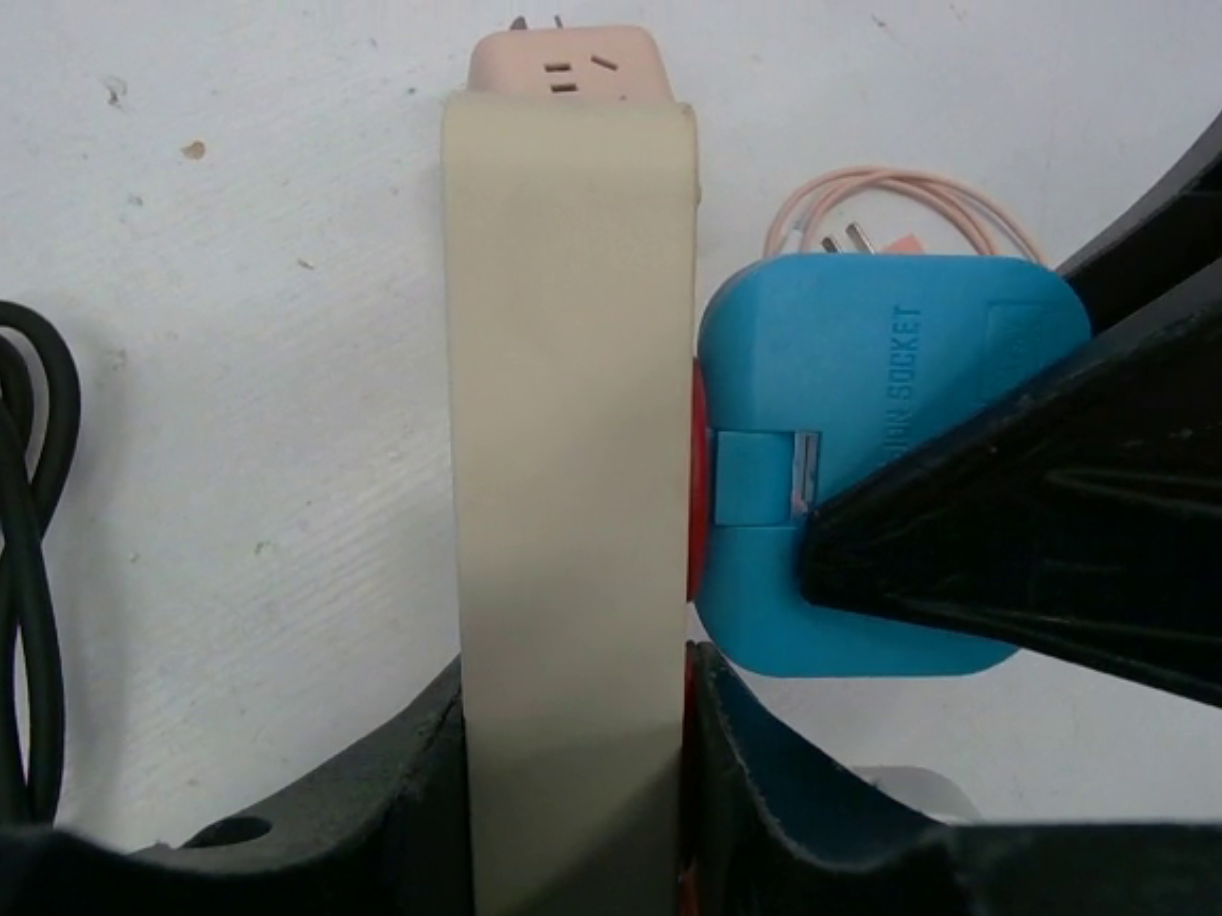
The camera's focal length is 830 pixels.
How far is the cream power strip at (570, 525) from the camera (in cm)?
9.7
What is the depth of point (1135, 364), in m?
0.10
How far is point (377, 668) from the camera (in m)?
0.24
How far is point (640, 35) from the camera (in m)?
0.24
